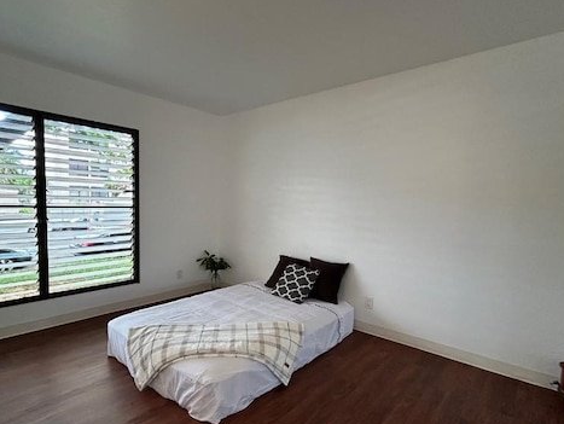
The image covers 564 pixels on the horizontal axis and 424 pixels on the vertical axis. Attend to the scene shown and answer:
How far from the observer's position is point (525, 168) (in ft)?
8.28

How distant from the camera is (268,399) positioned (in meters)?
2.10

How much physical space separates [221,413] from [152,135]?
335 cm

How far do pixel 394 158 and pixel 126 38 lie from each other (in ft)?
8.57

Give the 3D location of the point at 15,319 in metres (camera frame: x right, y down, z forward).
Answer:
(-2.62, 1.06, 2.85)

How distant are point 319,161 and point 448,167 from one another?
1373 mm

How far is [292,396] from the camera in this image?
2.14 meters

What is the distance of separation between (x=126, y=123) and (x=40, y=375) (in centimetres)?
276

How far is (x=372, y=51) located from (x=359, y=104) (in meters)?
0.72

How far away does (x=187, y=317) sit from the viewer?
2.67 m

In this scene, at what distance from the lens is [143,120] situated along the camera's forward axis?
3.87 metres

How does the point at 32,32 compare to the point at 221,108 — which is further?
the point at 221,108

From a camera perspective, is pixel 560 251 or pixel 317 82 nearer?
pixel 560 251

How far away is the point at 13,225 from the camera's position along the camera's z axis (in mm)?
2852

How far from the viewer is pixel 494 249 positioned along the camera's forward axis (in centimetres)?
264

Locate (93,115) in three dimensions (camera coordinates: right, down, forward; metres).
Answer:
(-2.13, -1.08, 3.43)

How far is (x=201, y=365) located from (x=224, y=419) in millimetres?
355

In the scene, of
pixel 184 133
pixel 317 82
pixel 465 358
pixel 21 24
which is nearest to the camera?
pixel 21 24

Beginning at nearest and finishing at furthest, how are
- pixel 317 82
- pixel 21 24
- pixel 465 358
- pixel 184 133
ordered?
pixel 21 24 < pixel 465 358 < pixel 317 82 < pixel 184 133

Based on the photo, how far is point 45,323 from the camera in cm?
303

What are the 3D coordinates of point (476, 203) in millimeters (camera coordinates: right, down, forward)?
(1652, -62, 2720)

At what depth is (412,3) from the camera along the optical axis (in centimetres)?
207

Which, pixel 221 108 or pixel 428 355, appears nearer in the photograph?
pixel 428 355
